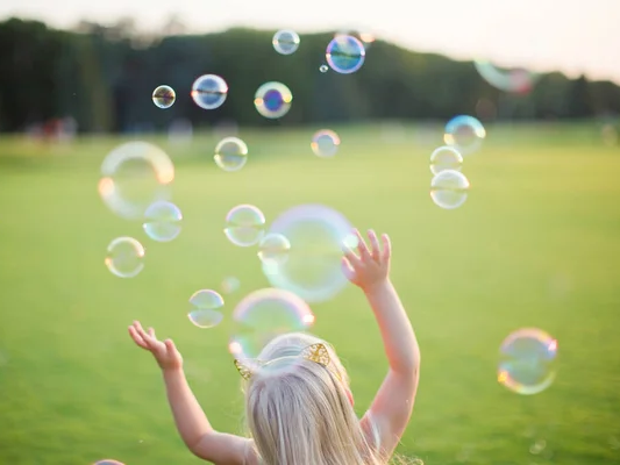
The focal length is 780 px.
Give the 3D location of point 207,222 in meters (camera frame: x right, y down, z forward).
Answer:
(-1.83, -0.18, 13.87)

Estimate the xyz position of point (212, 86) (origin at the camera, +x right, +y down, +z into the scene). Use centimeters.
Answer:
(-56, -84, 445)

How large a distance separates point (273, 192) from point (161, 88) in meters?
14.2

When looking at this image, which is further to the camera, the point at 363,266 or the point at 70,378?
the point at 70,378

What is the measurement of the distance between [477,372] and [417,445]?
1.37 m

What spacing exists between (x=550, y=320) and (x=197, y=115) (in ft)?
111

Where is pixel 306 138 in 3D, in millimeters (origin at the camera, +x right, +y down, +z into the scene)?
(-175, -4665, 38785)

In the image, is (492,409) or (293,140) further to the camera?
(293,140)

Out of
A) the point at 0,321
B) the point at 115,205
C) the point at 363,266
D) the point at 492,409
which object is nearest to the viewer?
the point at 363,266

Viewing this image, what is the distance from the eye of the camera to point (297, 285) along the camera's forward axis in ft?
15.3

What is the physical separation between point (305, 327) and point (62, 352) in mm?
3174

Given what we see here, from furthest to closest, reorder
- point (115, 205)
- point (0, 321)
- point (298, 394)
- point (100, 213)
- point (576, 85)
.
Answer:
point (576, 85)
point (100, 213)
point (0, 321)
point (115, 205)
point (298, 394)

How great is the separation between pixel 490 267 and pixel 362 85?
36.6 meters

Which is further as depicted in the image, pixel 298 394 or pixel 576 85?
pixel 576 85

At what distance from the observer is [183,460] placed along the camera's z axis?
12.6 ft

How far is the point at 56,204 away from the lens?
1710cm

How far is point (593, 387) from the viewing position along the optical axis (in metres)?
4.84

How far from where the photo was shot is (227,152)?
4.63m

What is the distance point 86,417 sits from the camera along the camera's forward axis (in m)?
4.36

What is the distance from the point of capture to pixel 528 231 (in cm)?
1243

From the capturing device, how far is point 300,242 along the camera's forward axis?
551 centimetres

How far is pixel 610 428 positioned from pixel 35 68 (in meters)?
34.3

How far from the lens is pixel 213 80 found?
4.57 m
